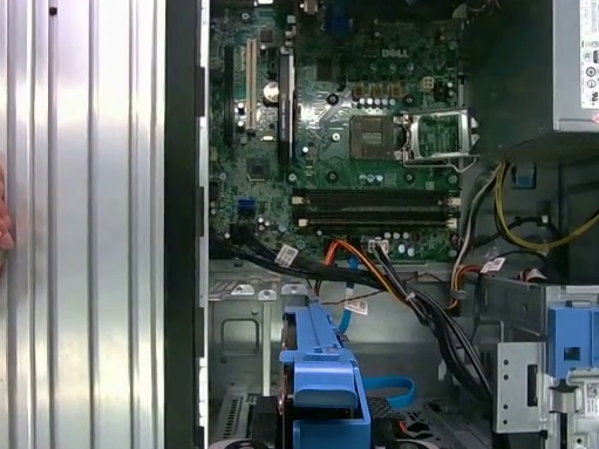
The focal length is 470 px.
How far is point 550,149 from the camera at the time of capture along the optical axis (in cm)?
38.2

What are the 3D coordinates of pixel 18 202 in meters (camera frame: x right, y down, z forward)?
(-0.280, -0.022, 0.454)

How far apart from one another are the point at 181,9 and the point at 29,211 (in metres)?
0.281

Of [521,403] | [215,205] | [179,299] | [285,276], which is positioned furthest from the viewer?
[215,205]

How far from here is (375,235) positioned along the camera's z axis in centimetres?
44.6

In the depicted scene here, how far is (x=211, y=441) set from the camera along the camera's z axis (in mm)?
343

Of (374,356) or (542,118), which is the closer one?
(542,118)

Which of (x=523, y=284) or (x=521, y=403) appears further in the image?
(x=523, y=284)

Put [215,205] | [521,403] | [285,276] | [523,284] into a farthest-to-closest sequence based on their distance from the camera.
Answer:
1. [215,205]
2. [285,276]
3. [523,284]
4. [521,403]

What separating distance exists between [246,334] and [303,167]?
0.174 metres

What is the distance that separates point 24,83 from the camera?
45.9 centimetres

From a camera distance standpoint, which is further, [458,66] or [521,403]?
[458,66]

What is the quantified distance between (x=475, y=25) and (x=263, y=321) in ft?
1.146

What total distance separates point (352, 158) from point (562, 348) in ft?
0.794

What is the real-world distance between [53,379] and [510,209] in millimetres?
490

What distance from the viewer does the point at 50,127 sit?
46.0 centimetres

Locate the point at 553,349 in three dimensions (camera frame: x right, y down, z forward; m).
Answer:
(0.167, 0.083, 0.304)

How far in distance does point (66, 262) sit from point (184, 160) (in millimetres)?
243

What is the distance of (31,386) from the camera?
448 mm

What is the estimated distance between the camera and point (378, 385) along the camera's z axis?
0.463 m

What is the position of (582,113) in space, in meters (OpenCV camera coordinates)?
(0.193, -0.076, 0.321)

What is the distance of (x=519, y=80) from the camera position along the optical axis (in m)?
0.365

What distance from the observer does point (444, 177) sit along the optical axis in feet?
1.508
